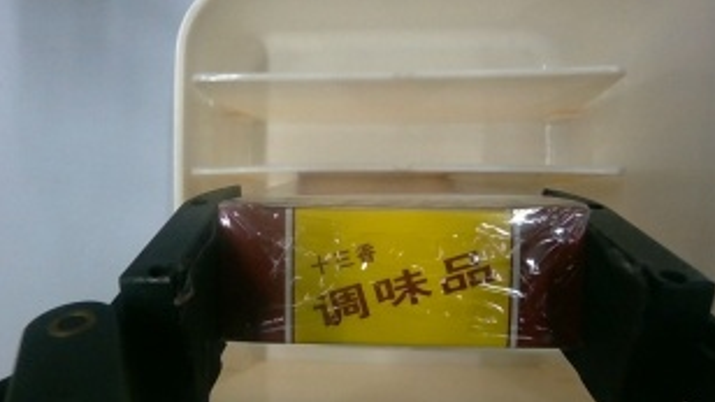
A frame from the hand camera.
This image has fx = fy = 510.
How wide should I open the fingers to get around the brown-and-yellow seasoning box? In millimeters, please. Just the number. 24
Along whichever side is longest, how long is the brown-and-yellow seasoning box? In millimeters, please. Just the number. 59
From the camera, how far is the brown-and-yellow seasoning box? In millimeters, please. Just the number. 81
